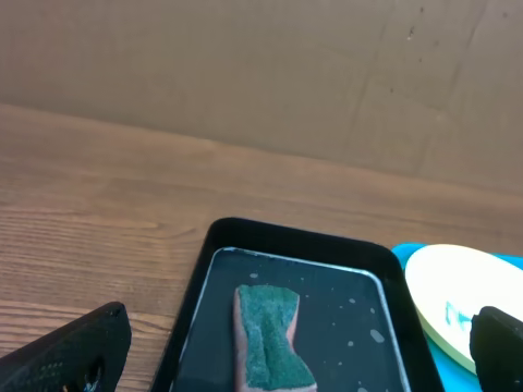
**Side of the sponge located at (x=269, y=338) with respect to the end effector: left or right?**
left

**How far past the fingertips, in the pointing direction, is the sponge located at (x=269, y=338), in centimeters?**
roughly 11.2 cm

